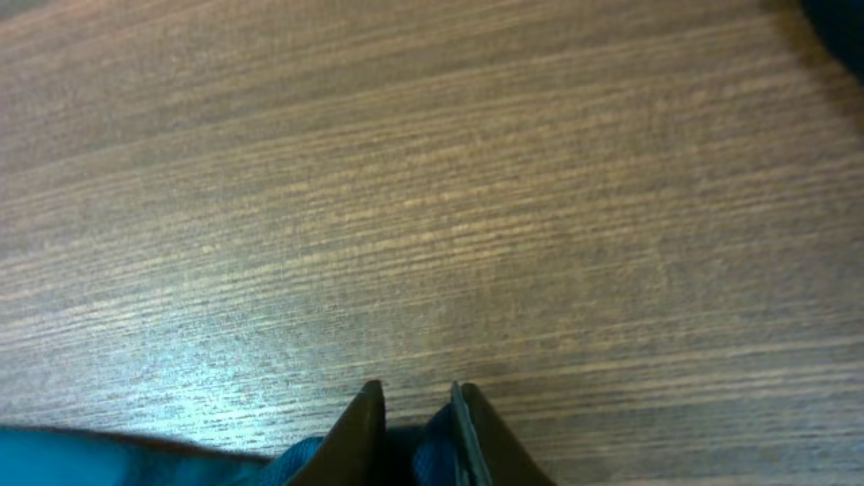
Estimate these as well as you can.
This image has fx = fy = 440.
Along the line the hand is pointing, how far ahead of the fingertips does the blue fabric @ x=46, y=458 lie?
around 2.4 cm
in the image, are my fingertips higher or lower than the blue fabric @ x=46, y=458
higher
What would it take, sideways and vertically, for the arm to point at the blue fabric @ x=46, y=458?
left: 12.0 cm; down: 4.8 cm
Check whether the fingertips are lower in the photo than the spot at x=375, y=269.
yes
